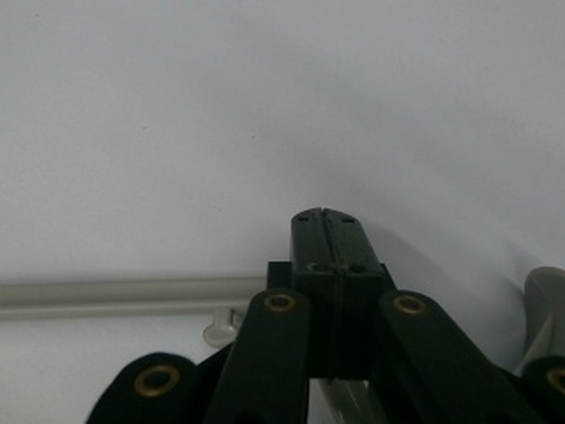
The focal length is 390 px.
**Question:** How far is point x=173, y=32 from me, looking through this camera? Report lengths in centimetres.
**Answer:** 15.3 centimetres

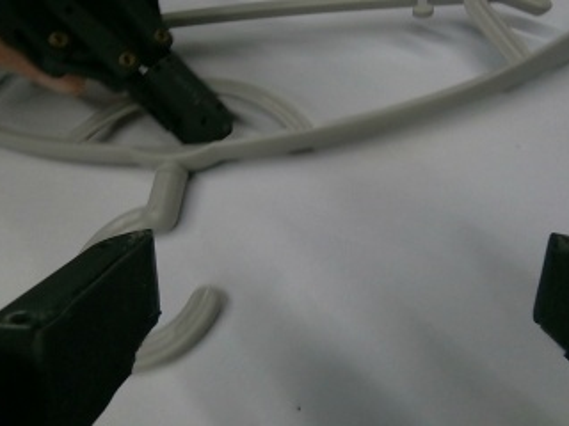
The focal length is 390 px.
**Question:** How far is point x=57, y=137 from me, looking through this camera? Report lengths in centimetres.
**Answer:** 20.9 centimetres

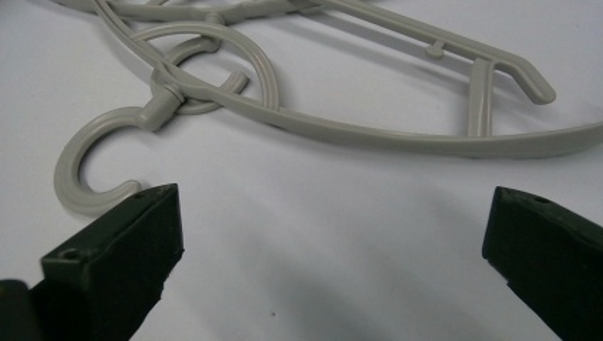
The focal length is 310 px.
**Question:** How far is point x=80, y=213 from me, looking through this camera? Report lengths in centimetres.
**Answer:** 15.7 centimetres

